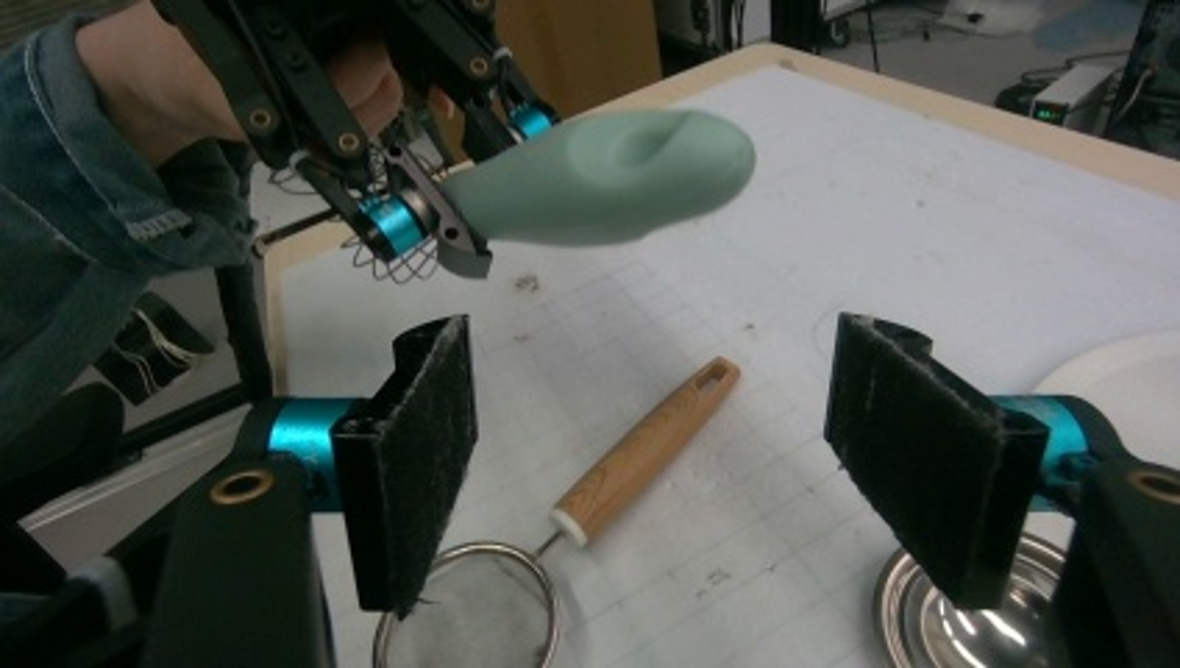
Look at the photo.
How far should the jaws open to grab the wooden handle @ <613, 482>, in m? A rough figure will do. The breadth of the wooden handle @ <613, 482> is about 0.02 metres.
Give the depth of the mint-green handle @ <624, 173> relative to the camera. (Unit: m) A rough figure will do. Seen from the camera, the mint-green handle @ <624, 173> lies at a depth of 0.10 metres.
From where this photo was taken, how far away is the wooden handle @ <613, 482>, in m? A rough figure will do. Along the camera's viewing axis, the wooden handle @ <613, 482> is 0.26 metres out.
